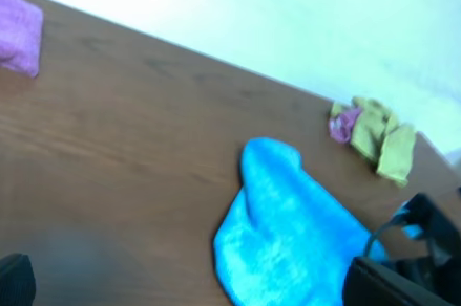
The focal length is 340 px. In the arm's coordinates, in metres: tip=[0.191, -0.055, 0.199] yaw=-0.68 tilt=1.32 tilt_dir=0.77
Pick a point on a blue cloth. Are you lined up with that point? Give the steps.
Blue cloth: pixel (291, 239)
Spot straight below the gripper: below the image
Offset right in the image ≈ 0.232 m
Offset up in the image ≈ 0.189 m
Image right, in the arm's axes = (cos(yaw), sin(yaw)) = (cos(-0.68), sin(-0.68)) = (0.778, -0.629)
Image up, in the arm's axes = (-sin(yaw), cos(yaw)) = (0.629, 0.778)
Move = offset right × image right + offset up × image up = 0.232 × (0.778, -0.629) + 0.189 × (0.629, 0.778) = (0.299, 0.001) m
New position = tip + move = (0.191, -0.055) + (0.299, 0.001) = (0.490, -0.054) m
Distance to move = √(0.299² + 0.001²) = 0.299 m
Lined up (within 0.02 m)? 0.299 ≥ 0.02, so no
